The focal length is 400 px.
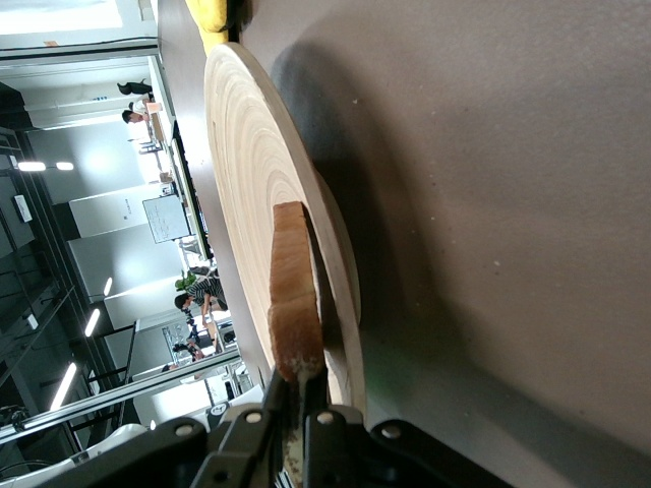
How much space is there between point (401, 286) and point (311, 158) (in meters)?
0.11

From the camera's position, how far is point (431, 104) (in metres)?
0.14

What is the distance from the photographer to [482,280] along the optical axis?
0.452 ft

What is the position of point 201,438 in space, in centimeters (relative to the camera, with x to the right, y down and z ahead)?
(-3.5, 5.4, 11.0)

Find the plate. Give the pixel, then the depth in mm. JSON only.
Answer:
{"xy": [243, 183], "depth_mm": 364}

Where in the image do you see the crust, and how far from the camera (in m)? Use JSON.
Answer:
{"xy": [293, 295], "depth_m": 0.149}

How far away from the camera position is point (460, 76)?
0.403 feet

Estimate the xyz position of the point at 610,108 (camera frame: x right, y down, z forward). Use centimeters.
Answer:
(6.2, -3.0, 8.5)

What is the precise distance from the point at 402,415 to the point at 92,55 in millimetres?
1395

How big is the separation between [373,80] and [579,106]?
0.10 m

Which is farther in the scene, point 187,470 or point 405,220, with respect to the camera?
point 405,220

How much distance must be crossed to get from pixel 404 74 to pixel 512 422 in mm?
135

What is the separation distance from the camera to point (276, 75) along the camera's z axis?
0.28 metres

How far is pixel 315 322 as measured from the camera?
0.465ft

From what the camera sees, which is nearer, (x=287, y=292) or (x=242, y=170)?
(x=287, y=292)

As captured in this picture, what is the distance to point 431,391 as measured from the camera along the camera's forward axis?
7.55 inches

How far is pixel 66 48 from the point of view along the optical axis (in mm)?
1147

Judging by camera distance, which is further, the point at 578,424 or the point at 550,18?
the point at 578,424

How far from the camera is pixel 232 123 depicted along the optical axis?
0.31 meters
